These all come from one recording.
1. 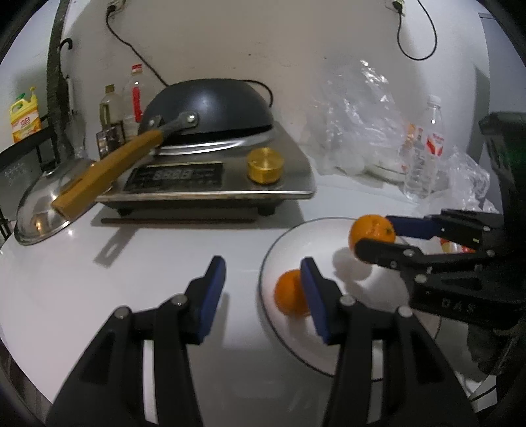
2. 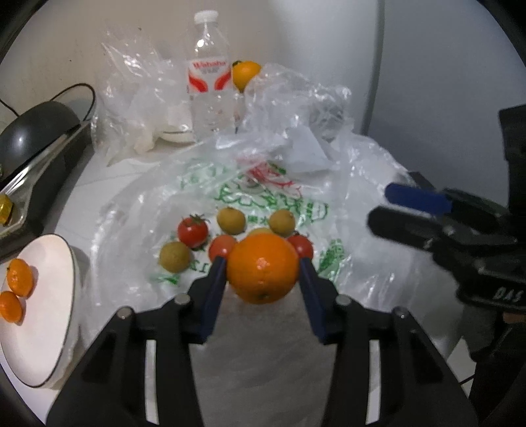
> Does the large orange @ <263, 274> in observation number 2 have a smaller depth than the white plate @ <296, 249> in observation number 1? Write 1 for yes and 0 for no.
1
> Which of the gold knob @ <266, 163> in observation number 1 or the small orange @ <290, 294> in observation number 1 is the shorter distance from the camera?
the small orange
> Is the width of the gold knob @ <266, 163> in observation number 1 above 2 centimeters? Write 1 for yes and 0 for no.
1
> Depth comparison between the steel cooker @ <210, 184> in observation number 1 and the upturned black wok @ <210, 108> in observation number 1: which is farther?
the upturned black wok
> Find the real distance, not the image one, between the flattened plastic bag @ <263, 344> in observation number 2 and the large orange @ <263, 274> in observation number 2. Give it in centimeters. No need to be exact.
6 centimeters
